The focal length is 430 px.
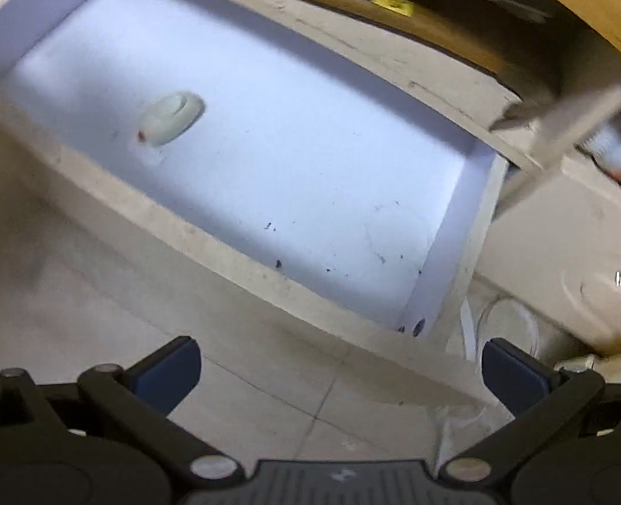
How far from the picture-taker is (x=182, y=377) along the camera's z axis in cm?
11.4

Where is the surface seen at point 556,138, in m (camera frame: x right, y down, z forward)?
(0.152, -0.070, 0.235)

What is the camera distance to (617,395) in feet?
0.238

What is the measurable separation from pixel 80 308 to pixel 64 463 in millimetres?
298

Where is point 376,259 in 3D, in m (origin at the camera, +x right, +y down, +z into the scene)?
(0.042, 0.005, 0.279)

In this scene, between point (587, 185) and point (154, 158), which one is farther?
point (154, 158)

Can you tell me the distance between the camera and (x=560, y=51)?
245mm

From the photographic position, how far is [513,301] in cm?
39.8

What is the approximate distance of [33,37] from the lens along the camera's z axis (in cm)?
27.7

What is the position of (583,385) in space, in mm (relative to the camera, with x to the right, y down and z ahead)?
(56, 28, 75)

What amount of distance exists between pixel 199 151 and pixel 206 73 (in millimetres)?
69

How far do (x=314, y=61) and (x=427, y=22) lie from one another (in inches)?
4.42

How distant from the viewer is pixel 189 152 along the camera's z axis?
27.6 centimetres

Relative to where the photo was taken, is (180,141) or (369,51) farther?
(180,141)

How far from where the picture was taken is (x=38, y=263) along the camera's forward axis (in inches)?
12.36

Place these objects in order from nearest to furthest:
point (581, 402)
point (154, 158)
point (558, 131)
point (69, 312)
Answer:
point (581, 402) → point (558, 131) → point (154, 158) → point (69, 312)

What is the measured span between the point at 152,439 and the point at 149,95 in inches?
10.85

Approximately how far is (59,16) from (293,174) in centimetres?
25.3

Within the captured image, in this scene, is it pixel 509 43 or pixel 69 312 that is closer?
pixel 509 43

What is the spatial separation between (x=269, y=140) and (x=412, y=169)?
4.14 inches

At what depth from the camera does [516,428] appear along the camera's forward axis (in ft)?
0.212

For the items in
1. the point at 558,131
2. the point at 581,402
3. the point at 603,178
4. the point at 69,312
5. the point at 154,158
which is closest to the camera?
the point at 581,402

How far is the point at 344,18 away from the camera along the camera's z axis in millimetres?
237
